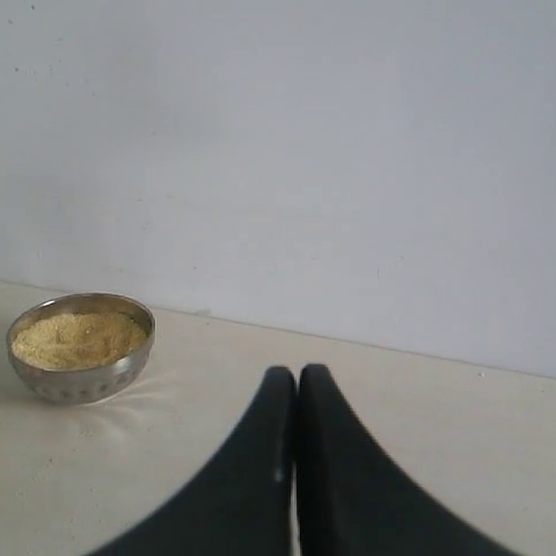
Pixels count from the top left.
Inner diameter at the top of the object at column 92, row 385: 129 millimetres
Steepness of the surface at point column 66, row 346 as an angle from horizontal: 14 deg
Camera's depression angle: 28 deg
